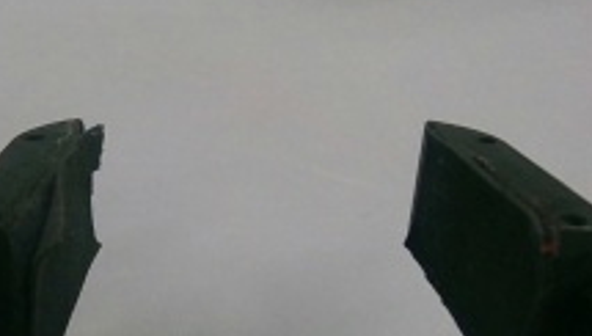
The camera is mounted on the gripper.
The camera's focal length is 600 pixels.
the spot at (433, 26) depth: 277 millimeters
range to the spot at (530, 144): 230 millimeters
direct distance the spot at (59, 37)–the spot at (530, 144): 178 millimeters
range to the spot at (61, 147): 94 millimeters
estimated depth of the spot at (59, 37): 216 millimeters
measured depth of the spot at (108, 136): 186 millimeters
the spot at (59, 23) range from camera: 221 millimeters
straight-line distance the spot at (108, 136) to the spot at (61, 147): 94 millimeters
